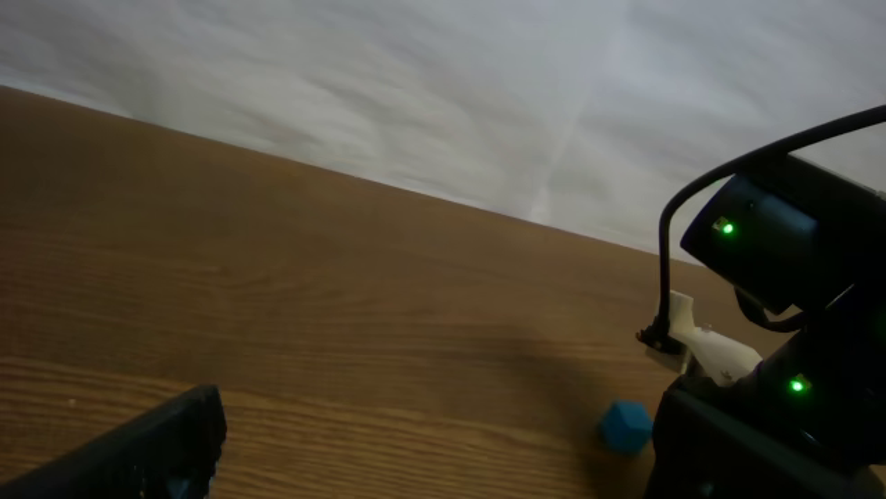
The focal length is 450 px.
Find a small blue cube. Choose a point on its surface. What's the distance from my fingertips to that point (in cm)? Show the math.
Where the fingertips would meet: pixel (434, 416), depth ≈ 9.6 cm
Small blue cube: pixel (626, 424), depth ≈ 33.5 cm
Forward = object depth − fingertip depth = 33.5 − 9.6 = 23.9 cm
Right of the fingertips ≈ 14.5 cm
Down from the fingertips ≈ 9.5 cm
Straight-line distance = √(forward² + right² + down²) = √(23.9² + 14.5² + 9.5²) = 29.5 cm
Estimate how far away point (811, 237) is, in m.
0.196
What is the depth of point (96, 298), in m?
0.311
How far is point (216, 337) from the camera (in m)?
0.316
